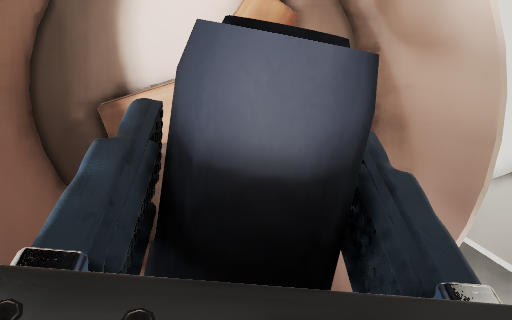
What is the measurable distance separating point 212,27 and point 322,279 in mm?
69

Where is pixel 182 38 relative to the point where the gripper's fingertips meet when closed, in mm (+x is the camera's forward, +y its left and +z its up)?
(122, 46, 74)

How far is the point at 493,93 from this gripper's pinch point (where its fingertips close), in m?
0.11

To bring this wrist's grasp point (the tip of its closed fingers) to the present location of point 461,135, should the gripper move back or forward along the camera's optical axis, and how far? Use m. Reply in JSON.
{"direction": "forward", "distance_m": 0.048}

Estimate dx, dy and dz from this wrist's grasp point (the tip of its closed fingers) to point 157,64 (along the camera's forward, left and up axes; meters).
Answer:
(0.123, 0.063, 0.057)

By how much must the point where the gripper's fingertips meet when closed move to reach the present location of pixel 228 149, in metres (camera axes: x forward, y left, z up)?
(-0.059, 0.004, -0.003)

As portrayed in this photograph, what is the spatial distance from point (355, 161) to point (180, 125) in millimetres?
44

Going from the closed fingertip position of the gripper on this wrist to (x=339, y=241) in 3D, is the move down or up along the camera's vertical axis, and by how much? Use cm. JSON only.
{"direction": "down", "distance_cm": 2.8}

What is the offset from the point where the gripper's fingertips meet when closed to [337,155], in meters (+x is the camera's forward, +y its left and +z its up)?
(-0.056, -0.021, -0.004)

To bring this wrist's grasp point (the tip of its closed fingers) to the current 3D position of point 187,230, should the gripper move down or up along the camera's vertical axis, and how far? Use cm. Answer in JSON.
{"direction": "down", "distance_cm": 2.2}

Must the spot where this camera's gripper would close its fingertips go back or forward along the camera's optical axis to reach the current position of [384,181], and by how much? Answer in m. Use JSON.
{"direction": "back", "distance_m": 0.034}

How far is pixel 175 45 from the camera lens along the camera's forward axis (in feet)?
0.91

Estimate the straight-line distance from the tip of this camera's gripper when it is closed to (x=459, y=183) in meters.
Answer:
0.11

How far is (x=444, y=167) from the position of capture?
0.692 feet

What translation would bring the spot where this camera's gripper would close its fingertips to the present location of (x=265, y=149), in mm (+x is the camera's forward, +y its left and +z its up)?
(-60, -4, -3)

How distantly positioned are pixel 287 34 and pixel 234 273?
0.190 feet

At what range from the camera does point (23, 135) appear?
9.78 inches

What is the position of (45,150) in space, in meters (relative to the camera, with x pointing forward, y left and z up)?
(0.276, 0.138, 0.006)

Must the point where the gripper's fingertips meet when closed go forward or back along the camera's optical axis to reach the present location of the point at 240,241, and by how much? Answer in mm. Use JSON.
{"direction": "back", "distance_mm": 53}

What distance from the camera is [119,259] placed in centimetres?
8.3
